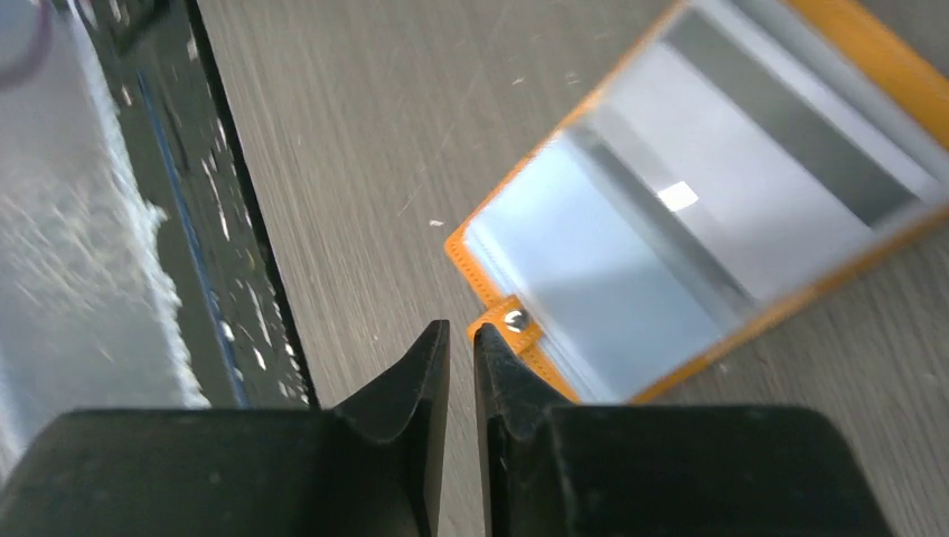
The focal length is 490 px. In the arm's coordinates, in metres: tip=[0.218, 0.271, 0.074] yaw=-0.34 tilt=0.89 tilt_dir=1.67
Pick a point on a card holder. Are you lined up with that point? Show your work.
Card holder: pixel (736, 176)
Going straight down, the gripper lands at: (524, 306)
Offset right in the picture ≈ 0.074 m
Offset up in the picture ≈ 0.048 m
Picture right, in the arm's axes = (cos(yaw), sin(yaw)) = (cos(-0.34), sin(-0.34)) = (0.943, -0.333)
Picture up, in the arm's axes = (-sin(yaw), cos(yaw)) = (0.333, 0.943)
Move = offset right × picture right + offset up × picture up = 0.074 × (0.943, -0.333) + 0.048 × (0.333, 0.943) = (0.086, 0.021) m
Goal = tip + move = (0.218, 0.271) + (0.086, 0.021) = (0.304, 0.292) m
Length of the move = √(0.086² + 0.021²) = 0.089 m
Lined up (within 0.02 m)? 0.089 ≥ 0.02, so no
